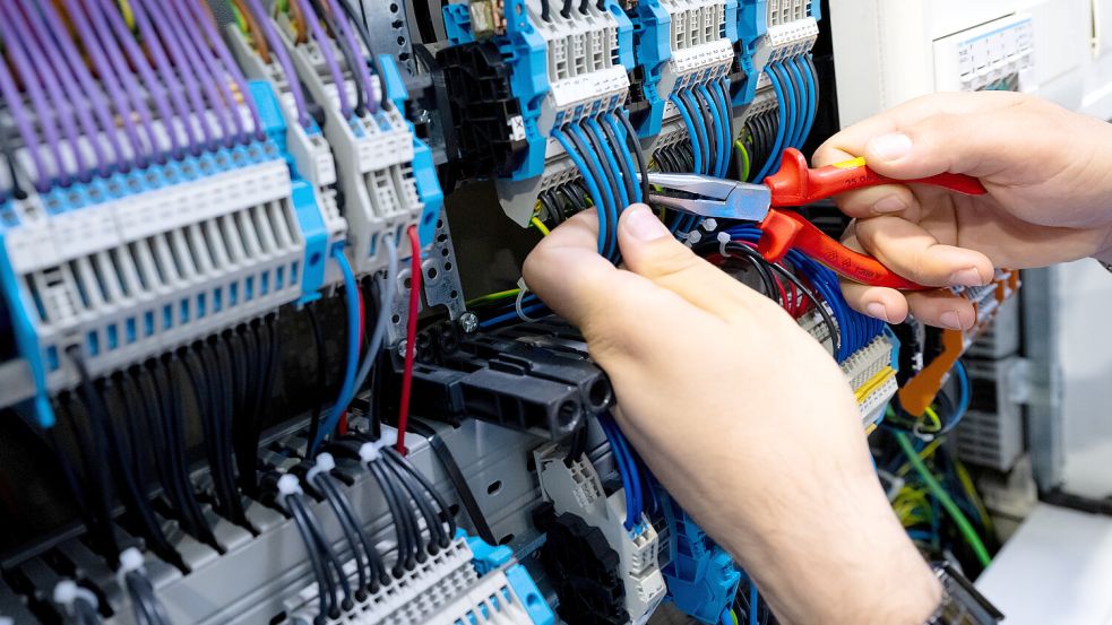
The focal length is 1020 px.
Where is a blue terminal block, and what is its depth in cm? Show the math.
Location: (298, 193)
Edge pixels: (261, 80), (318, 295)
Apparent span = √((318 - 261)² + (295 - 80)²) = 222 px
Actual span ≈ 8.6 cm
Depth = focal length · actual span / apparent span = 1020 · 8.6 / 222 = 39.5 cm
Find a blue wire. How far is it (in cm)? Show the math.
Location: (352, 350)
Edge pixels: (316, 454), (343, 251)
Apparent span = √((343 - 316)² + (454 - 251)²) = 205 px
Actual span ≈ 8.5 cm
Depth = focal length · actual span / apparent span = 1020 · 8.5 / 205 = 42.3 cm
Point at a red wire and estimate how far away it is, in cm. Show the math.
Location: (411, 335)
Edge pixels: (402, 452), (415, 226)
Apparent span = √((415 - 402)² + (452 - 226)²) = 226 px
Actual span ≈ 10.0 cm
Depth = focal length · actual span / apparent span = 1020 · 10.0 / 226 = 45.1 cm
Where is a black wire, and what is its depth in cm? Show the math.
Location: (97, 454)
Edge pixels: (79, 348), (113, 567)
Apparent span = √((113 - 79)² + (567 - 348)²) = 222 px
Actual span ≈ 8.1 cm
Depth = focal length · actual span / apparent span = 1020 · 8.1 / 222 = 37.2 cm
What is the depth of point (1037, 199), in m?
0.571
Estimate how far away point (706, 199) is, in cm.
52.3
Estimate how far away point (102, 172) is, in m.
0.357
